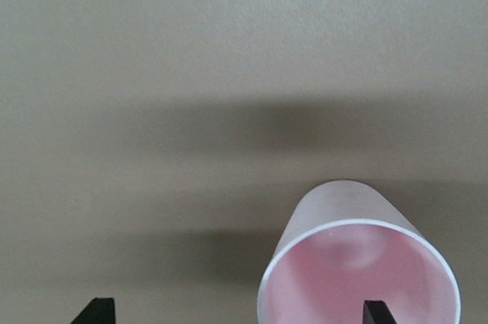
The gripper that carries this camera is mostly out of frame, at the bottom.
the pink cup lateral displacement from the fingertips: Right by 6 cm.
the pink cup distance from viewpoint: 24 cm.
